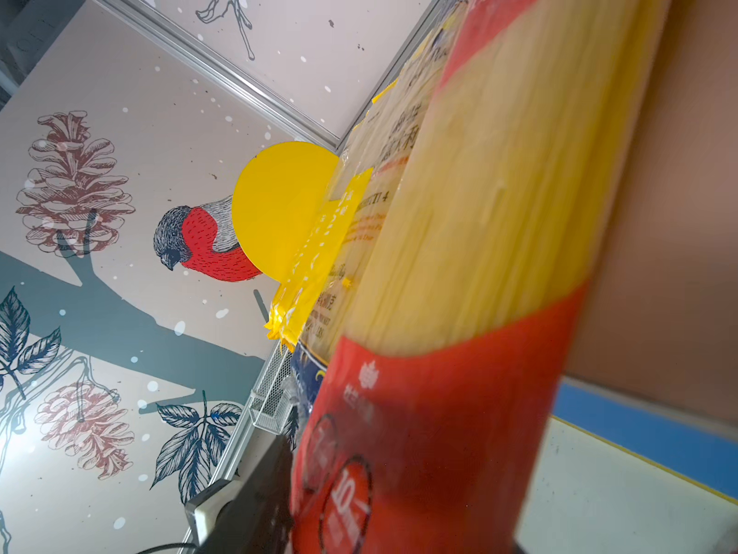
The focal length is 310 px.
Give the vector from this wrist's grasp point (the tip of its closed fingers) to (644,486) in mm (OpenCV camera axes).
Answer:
(313, 171, 269)

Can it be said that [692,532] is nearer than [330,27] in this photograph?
Yes

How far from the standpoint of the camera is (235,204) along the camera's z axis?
42.2 cm

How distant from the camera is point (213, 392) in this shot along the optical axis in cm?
59.1

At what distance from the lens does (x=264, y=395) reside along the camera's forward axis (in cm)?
58.6

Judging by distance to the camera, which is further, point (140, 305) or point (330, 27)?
point (140, 305)

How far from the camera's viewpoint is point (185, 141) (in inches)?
23.75

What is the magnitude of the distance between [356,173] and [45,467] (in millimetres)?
665

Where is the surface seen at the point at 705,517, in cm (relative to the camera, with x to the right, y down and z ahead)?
(32.7, 21.9, 31.9)

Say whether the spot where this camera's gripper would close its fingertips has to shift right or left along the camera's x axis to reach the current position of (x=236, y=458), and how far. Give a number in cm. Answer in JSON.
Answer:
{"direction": "left", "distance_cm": 24.0}

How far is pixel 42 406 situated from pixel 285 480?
2.169 ft

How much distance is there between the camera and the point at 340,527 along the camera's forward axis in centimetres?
6.6

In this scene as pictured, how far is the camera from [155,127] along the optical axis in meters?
0.583

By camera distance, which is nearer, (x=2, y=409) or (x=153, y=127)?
(x=2, y=409)

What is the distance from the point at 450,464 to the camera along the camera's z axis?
2.52 inches

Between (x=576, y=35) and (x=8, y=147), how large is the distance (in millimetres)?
787

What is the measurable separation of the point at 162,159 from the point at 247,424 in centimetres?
50.4

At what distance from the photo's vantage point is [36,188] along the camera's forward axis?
1.652 ft

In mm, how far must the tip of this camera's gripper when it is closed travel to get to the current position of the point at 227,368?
591

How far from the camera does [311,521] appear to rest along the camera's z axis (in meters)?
0.074

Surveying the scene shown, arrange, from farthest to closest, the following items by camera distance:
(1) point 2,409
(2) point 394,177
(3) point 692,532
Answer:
(1) point 2,409, (3) point 692,532, (2) point 394,177

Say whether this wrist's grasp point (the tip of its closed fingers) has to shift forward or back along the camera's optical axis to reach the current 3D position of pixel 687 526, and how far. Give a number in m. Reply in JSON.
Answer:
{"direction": "forward", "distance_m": 0.231}

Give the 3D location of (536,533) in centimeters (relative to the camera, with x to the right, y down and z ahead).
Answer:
(22.5, 32.3, 43.2)

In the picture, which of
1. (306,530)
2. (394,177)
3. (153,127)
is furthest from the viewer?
(153,127)

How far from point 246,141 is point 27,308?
18.28 inches

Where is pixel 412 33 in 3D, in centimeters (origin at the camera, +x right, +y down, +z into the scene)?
(6.2, -32.9, 44.7)

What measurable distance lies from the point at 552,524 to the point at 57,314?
80.7 centimetres
